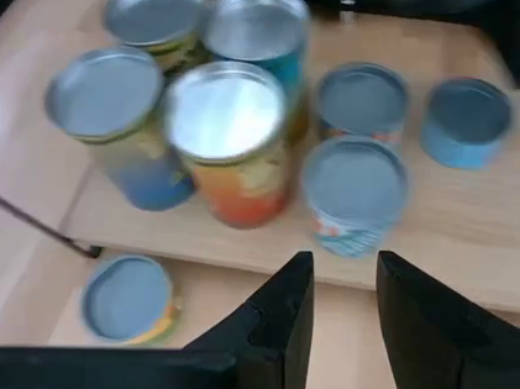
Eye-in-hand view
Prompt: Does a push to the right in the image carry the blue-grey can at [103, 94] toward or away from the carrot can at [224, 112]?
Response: toward

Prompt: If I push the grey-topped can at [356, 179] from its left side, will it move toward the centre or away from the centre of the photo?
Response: away from the centre

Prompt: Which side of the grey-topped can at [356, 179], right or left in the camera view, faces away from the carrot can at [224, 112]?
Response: right

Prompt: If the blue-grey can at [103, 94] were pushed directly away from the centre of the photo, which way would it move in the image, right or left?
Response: left

